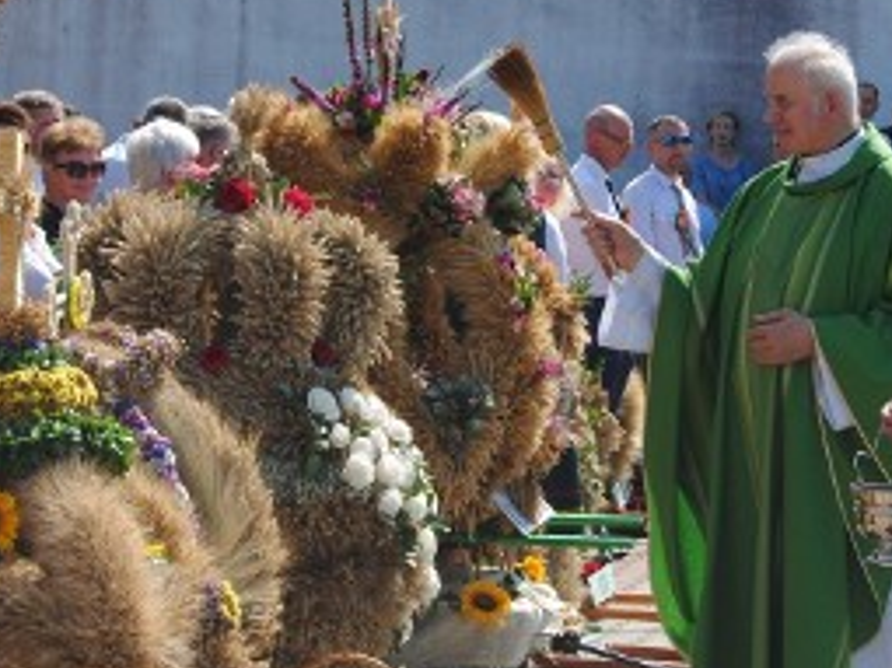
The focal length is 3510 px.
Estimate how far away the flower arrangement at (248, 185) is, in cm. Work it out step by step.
Edges: (179, 193), (309, 193)
Real span ≈ 37.0 cm
Apparent span = 309 − 179 = 130 px
Depth = focal length × real span ÷ apparent span = 3510 × 37.0 ÷ 130 = 999.0 cm
